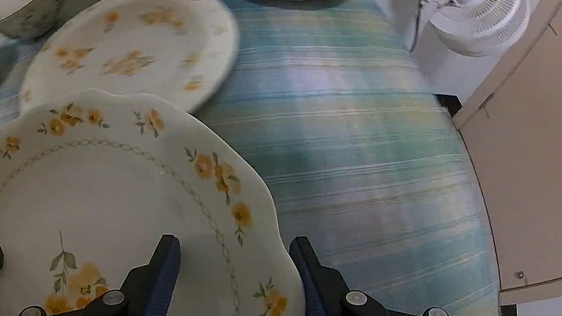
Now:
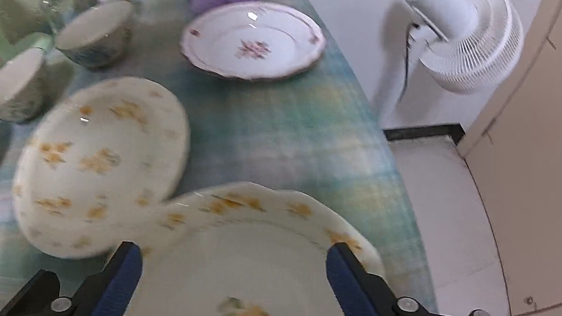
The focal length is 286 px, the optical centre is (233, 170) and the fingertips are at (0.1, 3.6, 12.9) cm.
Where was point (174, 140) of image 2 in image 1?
[219, 35]
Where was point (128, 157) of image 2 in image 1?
[161, 57]
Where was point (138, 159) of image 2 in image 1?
[173, 58]
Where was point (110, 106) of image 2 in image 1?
[139, 13]
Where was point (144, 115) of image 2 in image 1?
[181, 18]
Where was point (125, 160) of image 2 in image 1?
[157, 60]
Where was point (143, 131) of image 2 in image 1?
[178, 33]
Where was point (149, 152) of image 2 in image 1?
[187, 50]
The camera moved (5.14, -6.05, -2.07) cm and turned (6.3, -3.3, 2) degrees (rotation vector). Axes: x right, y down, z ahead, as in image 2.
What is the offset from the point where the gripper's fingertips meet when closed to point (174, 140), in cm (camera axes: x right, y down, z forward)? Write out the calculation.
In image 1: (219, 35)
Lens distortion: too large to triangulate
Depth ≈ 24.6 cm
Right of the camera ≈ -5.2 cm
Down from the camera ≈ -2.7 cm
Offset = (right, down, depth) - fingertips = (-5.2, -2.7, 24.6) - (0.1, 3.6, 12.9) = (-5.3, -6.3, 11.7) cm
Between the fingers? no
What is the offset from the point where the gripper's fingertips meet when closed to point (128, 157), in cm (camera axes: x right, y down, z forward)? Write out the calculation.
In image 1: (161, 57)
Lens distortion: too large to triangulate
Depth ≈ 27.4 cm
Right of the camera ≈ -10.5 cm
Down from the camera ≈ -1.4 cm
Offset = (right, down, depth) - fingertips = (-10.5, -1.4, 27.4) - (0.1, 3.6, 12.9) = (-10.6, -5.0, 14.5) cm
Between the fingers? no
